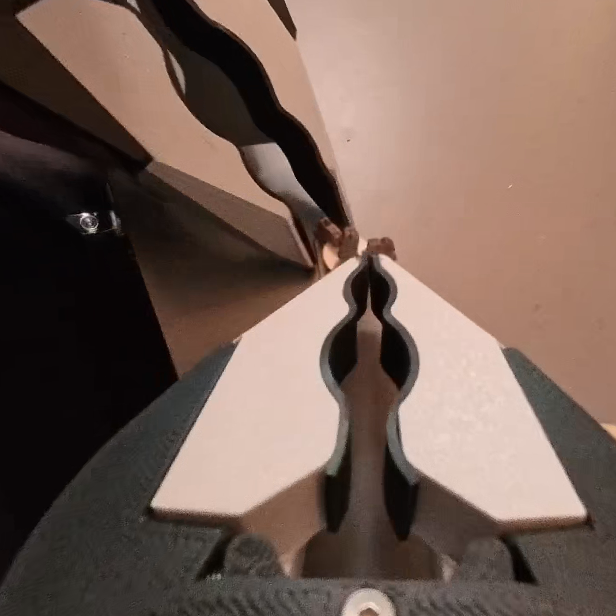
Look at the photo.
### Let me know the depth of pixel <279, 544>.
It's roughly 72 millimeters from the lens.

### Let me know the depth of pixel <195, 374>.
It's roughly 91 millimeters from the lens.

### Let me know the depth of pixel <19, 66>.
It's roughly 114 millimeters from the lens.

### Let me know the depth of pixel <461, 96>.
It's roughly 201 millimeters from the lens.

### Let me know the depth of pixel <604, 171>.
It's roughly 183 millimeters from the lens.

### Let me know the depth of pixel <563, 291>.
It's roughly 165 millimeters from the lens.

